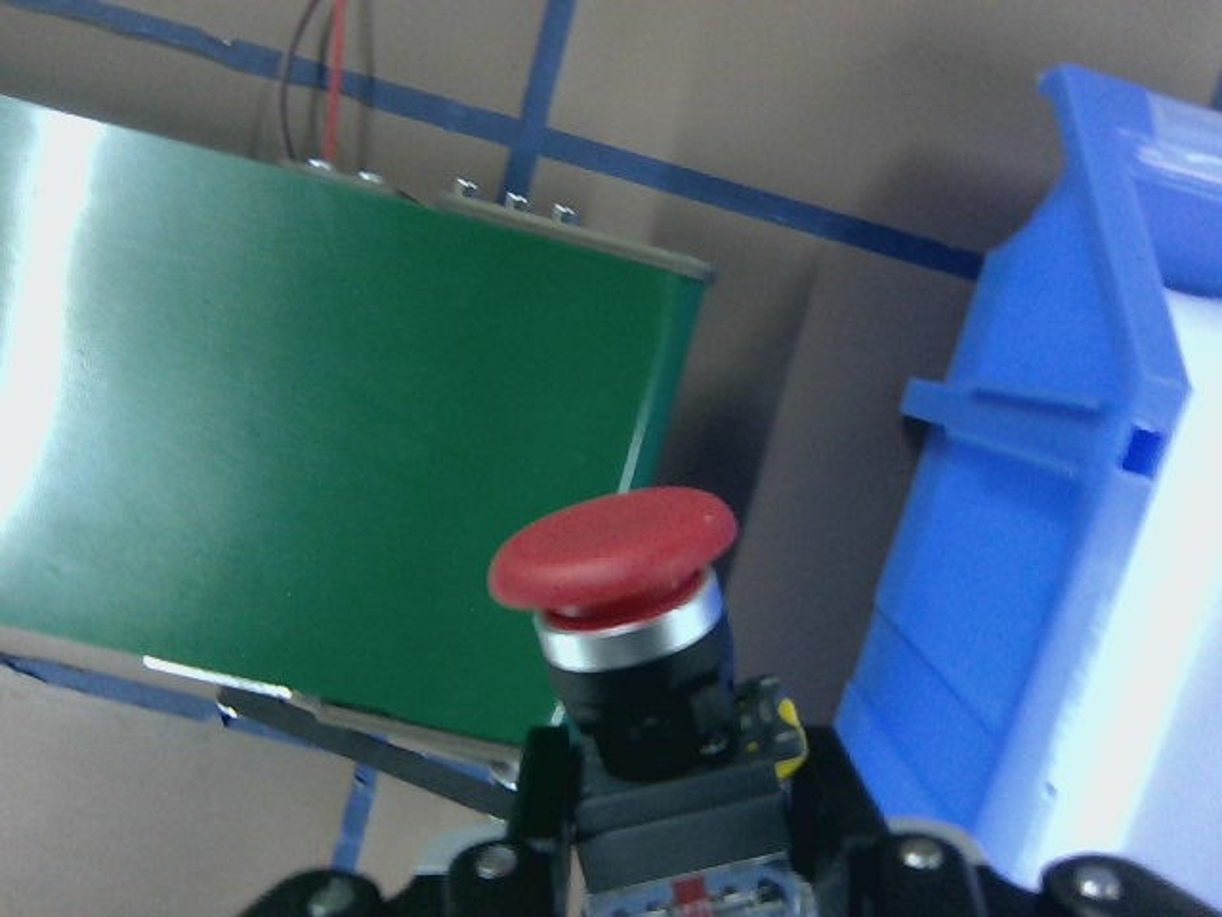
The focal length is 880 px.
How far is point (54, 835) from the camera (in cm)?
34.0
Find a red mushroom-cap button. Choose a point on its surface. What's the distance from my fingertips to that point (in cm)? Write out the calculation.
Where the fingertips would meet: pixel (682, 784), depth ≈ 16.0 cm
Red mushroom-cap button: pixel (631, 549), depth ≈ 13.5 cm
Ahead = object depth − fingertip depth = 13.5 − 16.0 = -2.5 cm
Right of the fingertips ≈ -1.0 cm
Down from the fingertips ≈ -4.5 cm
Straight-line distance = √(ahead² + right² + down²) = √((-2.5)² + (-1.0)² + (-4.5)²) = 5.2 cm
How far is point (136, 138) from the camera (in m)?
0.23
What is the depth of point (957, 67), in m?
0.30
